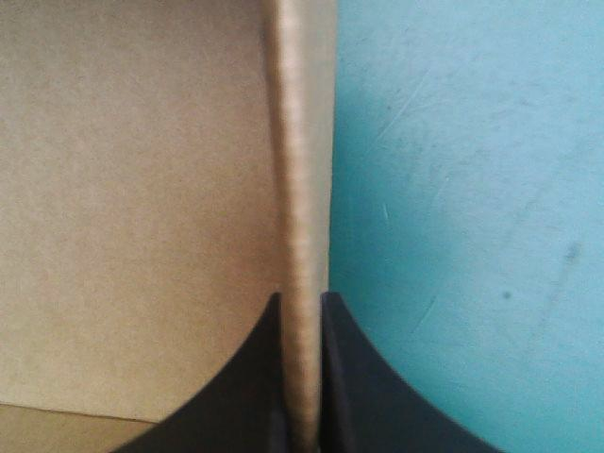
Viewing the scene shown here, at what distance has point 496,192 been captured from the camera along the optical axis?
238 millimetres

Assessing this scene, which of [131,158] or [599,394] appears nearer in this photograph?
[131,158]

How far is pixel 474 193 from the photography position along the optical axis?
0.789 feet

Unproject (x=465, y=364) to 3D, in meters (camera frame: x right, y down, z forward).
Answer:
(0.087, 0.085, 0.249)

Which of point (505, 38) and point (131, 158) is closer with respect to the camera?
point (131, 158)

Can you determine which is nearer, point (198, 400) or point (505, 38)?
point (198, 400)

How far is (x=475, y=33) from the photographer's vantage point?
0.759ft

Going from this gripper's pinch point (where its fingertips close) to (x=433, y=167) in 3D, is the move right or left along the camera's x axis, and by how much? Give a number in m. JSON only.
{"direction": "right", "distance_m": 0.068}

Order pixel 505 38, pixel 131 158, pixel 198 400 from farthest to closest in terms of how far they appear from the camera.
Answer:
pixel 505 38 > pixel 131 158 > pixel 198 400

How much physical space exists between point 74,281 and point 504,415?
22.2 cm

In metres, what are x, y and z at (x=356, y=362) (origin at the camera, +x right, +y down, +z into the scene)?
(0.010, 0.029, 0.085)

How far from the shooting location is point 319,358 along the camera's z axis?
9.3 centimetres

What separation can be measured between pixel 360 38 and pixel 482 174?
0.309 ft

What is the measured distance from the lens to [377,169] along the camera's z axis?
0.248 metres

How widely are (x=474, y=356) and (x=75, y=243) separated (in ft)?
0.662

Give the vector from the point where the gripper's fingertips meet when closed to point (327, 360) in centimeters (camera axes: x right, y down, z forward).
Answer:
(0.4, -0.3, -3.4)

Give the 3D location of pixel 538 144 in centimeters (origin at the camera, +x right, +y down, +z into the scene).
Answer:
(11.7, -2.9, 23.2)

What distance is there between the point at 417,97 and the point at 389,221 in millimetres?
66

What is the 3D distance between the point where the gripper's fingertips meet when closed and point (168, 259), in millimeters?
84

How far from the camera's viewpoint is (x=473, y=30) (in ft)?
0.759

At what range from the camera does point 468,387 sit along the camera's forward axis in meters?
0.250

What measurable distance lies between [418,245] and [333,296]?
14.3 centimetres

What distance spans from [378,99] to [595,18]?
0.106 m

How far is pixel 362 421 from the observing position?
0.219 ft

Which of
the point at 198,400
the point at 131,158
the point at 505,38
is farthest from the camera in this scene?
the point at 505,38

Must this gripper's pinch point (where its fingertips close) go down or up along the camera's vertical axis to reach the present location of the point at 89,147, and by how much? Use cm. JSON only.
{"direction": "up", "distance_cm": 5.3}

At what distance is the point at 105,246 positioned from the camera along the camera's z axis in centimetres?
18.6
